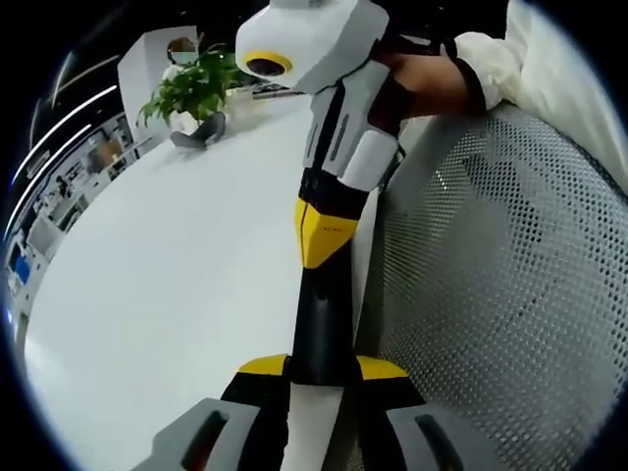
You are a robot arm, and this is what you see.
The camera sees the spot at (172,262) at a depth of 18 cm.
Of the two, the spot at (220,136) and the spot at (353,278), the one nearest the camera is the spot at (353,278).
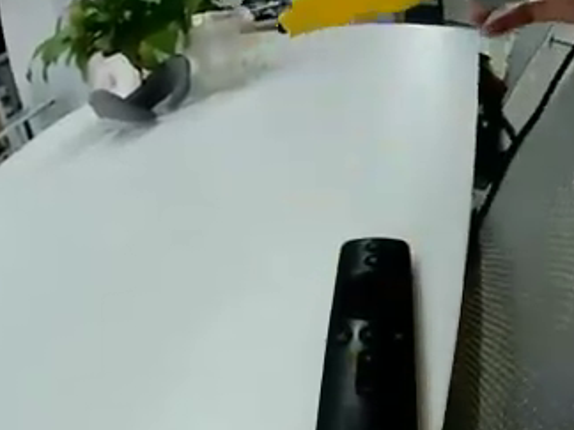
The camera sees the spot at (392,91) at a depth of 47 cm.
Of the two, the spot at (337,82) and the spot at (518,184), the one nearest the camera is the spot at (518,184).
